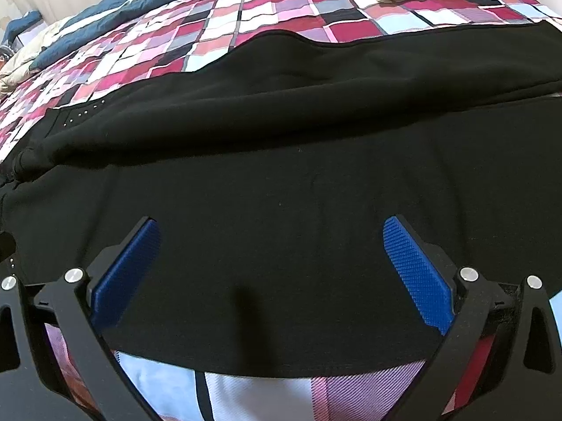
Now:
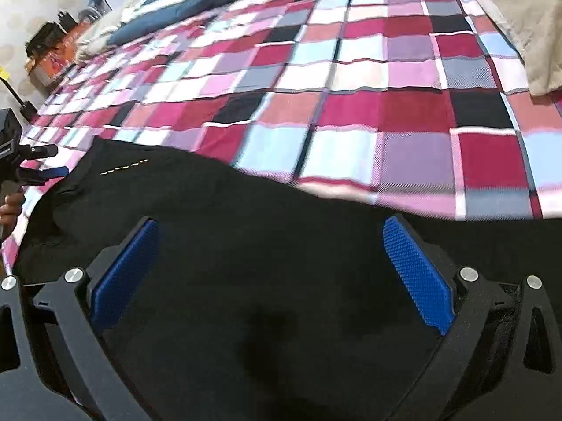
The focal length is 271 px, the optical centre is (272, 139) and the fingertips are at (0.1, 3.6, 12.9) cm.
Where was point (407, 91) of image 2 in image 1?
[292, 20]
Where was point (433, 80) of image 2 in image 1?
[309, 12]
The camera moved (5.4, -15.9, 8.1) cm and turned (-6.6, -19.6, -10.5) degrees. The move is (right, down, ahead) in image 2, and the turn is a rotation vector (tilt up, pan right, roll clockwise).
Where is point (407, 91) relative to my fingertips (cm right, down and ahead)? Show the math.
Match in image 1: (292, 20)
Lens distortion: too large to triangulate
Estimated depth: about 25.1 cm
Right of the camera: about 13.9 cm
Down from the camera: about -4.9 cm
From the fingertips = (right, down, depth) - fingertips = (13.9, -4.9, 25.1) - (0.1, 3.6, 12.9) = (13.8, -8.5, 12.2) cm
Between the fingers? no
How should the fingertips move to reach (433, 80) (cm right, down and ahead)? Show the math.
Match in image 1: (309, 12)
Lens distortion: too large to triangulate
Estimated depth: about 24.7 cm
Right of the camera: about 17.2 cm
Down from the camera: about -6.3 cm
From the fingertips = (right, down, depth) - fingertips = (17.2, -6.3, 24.7) - (0.1, 3.6, 12.9) = (17.1, -9.9, 11.8) cm
Between the fingers? no
